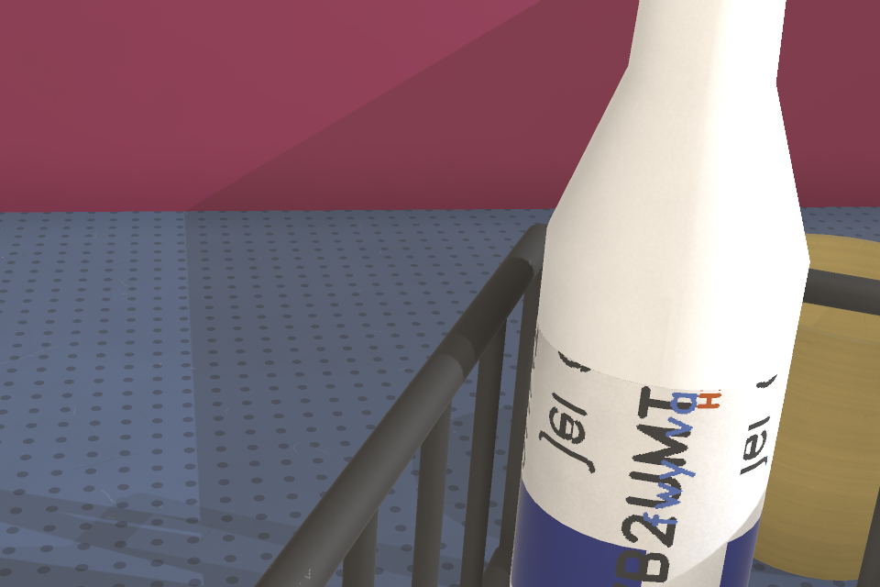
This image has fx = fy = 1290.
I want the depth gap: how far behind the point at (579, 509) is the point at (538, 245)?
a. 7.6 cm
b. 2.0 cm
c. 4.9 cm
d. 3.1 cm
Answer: c
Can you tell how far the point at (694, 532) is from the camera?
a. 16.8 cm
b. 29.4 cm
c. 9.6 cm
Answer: b
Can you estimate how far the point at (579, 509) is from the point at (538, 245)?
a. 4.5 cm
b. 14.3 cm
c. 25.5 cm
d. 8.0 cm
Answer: d
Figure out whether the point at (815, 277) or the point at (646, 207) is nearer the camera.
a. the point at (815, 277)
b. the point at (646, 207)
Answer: b
